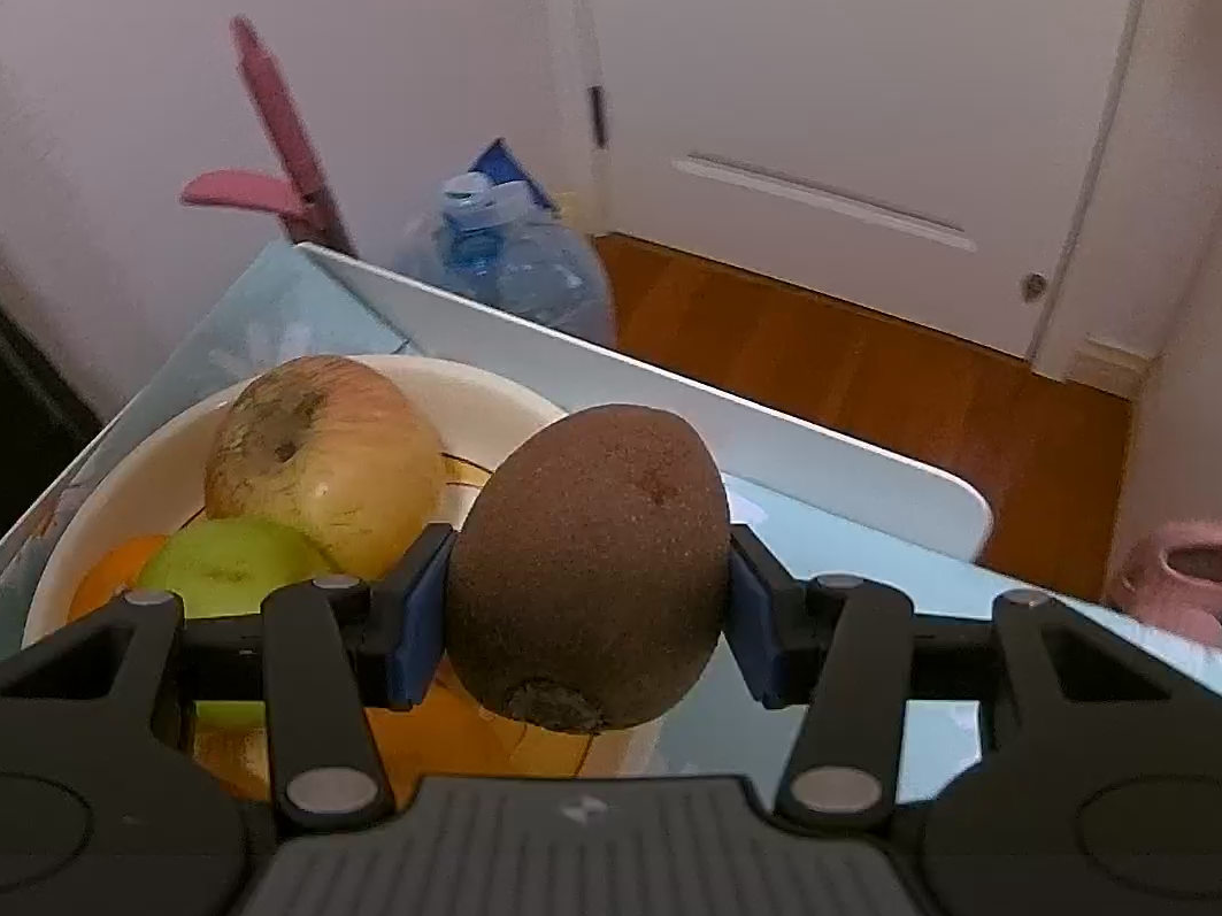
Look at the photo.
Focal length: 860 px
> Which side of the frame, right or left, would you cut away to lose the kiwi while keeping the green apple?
right
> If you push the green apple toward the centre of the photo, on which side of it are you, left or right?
left
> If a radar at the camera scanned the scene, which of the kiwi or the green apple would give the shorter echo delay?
the kiwi
